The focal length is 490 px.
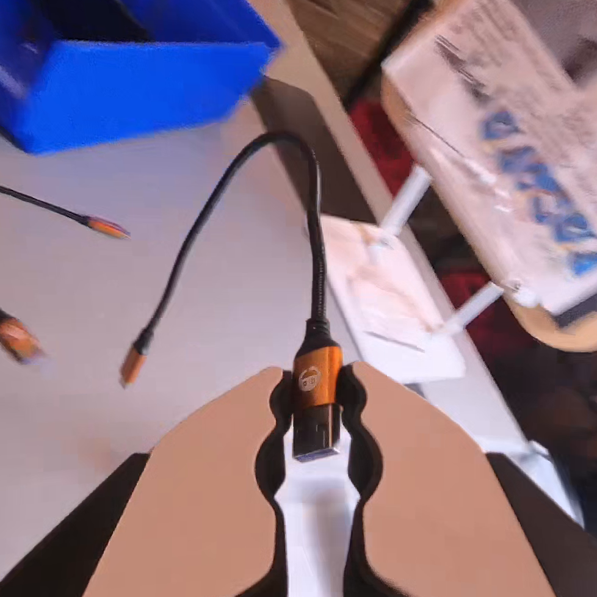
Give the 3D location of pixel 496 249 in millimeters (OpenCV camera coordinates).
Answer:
(175, -34, 444)

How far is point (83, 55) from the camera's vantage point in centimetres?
39.2

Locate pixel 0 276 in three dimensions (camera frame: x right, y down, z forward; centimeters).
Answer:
(-20.3, -0.6, 35.6)

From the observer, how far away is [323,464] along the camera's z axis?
0.40m

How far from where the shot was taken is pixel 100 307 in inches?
15.08

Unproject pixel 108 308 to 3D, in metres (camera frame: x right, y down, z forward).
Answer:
(-0.143, 0.016, 0.387)

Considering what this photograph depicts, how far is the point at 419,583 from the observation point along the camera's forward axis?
62mm

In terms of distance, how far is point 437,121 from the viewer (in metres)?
0.49

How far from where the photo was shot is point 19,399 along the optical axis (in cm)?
30.7

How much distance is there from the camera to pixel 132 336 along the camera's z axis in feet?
1.25

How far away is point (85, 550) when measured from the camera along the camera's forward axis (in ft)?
0.23

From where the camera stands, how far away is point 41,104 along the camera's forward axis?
0.40m
